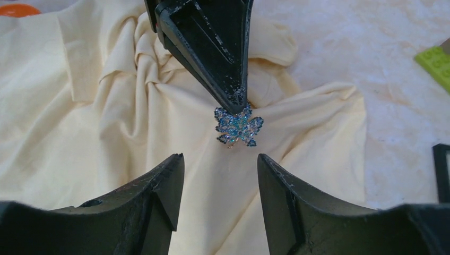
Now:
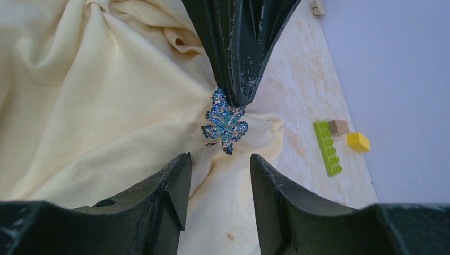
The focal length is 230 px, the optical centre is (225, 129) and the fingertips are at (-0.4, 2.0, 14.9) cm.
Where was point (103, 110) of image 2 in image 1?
[173, 146]
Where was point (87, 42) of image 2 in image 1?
[152, 109]
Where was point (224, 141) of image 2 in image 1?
[243, 139]
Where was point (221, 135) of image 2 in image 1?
[237, 136]
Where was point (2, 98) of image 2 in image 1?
[126, 160]
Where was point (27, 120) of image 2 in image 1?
[142, 168]
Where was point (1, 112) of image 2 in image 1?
[129, 169]
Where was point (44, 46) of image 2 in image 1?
[133, 122]
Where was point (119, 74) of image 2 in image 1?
[175, 120]
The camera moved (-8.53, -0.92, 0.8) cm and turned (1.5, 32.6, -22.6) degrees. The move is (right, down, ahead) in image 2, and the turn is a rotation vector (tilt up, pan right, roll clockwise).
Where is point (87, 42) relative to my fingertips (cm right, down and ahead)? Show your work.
In image 1: (152, 109)
Lens distortion: small
Without the rotation = (152, 109) rotated by (-1.5, -32.6, 22.6) degrees = (-22, 35)
Parallax in x = -22 − 87 = -109 px
Pixels from centre = -22 − 225 = -247 px
Depth = (focal length × move right − pixels from centre × move ahead) ÷ parallax = (230 × (-8.53) − (-247) × 0.8) ÷ (-109) = (-1961.9 − (-197.6)) ÷ (-109) = -1764.3 ÷ (-109) = 16.2 cm
Right of the camera = (x − centre x) × depth ÷ focal length = (87 − 225) × 16.2 ÷ 230 = -9.7 cm
Down from the camera = (y − centre y) × depth ÷ focal length = (42 − 129) × 16.2 ÷ 230 = -6.1 cm
From the fingertips = (right, down, depth) − fingertips = (-9.7, -6.1, 16.2) − (-0.4, 2.0, 14.9) = (-9.3, -8.1, 1.3) cm
Would closing now pinch that exact spot? no
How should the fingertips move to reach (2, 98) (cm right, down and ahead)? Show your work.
In image 1: (126, 160)
Lens distortion: small
Without the rotation = (126, 160) rotated by (-1.5, -32.6, 22.6) degrees = (-122, 84)
Parallax in x = -122 − 2 = -124 px
Pixels from centre = -122 − 225 = -347 px
Depth = (focal length × move right − pixels from centre × move ahead) ÷ parallax = (230 × (-8.53) − (-347) × 0.8) ÷ (-124) = (-1961.9 − (-277.6)) ÷ (-124) = -1684.3 ÷ (-124) = 13.6 cm
Right of the camera ≈ -13.4 cm
Down from the camera ≈ -1.8 cm
From the fingertips = (right, down, depth) − fingertips = (-13.4, -1.8, 13.6) − (-0.4, 2.0, 14.9) = (-13.0, -3.8, -1.3) cm
Would closing now pinch that exact spot? no
